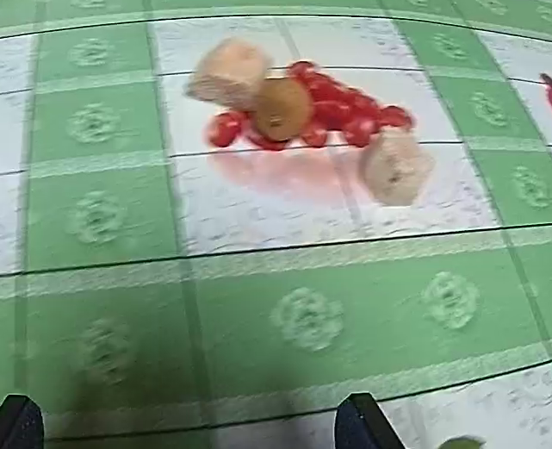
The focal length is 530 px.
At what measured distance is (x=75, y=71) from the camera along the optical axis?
0.227 metres

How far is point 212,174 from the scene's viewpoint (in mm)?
205

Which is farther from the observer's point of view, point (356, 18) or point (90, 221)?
point (356, 18)

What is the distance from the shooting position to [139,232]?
7.31 inches

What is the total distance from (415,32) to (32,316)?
248 mm

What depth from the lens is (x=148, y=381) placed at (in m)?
0.157

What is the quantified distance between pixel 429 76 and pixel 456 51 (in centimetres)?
3.8

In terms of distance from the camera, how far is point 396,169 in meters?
0.197

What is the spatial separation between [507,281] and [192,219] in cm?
12.8

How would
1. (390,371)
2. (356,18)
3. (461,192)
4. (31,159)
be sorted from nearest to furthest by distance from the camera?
(390,371)
(31,159)
(461,192)
(356,18)

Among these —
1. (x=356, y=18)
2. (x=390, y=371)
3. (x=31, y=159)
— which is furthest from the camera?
(x=356, y=18)

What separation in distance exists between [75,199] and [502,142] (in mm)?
199

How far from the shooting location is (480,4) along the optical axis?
1.064ft

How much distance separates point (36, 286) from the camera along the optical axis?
168 mm

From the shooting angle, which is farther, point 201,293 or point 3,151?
point 3,151

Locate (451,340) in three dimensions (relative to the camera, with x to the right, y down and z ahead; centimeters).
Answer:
(6.5, 4.0, 18.2)

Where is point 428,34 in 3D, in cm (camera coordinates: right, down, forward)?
(9.1, -11.0, 28.7)

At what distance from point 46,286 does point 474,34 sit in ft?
0.917

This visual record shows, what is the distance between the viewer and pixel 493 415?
168mm

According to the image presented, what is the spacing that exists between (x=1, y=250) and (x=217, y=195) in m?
0.083

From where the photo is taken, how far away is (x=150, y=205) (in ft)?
0.633

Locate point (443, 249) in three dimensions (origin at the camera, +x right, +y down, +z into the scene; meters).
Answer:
(0.067, 0.009, 0.204)
